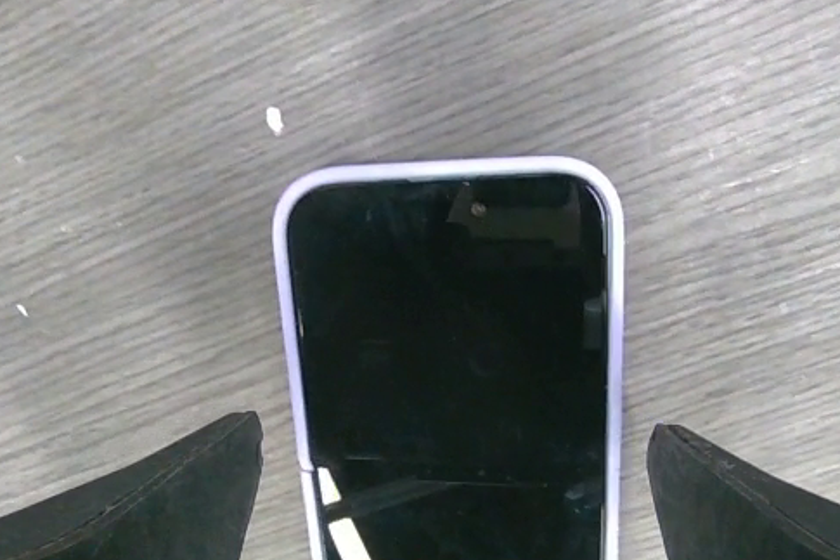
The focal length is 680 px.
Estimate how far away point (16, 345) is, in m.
0.17
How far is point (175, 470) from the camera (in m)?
0.11
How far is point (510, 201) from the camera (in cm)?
14.3
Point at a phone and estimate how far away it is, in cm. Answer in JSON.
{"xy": [452, 290], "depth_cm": 14.9}
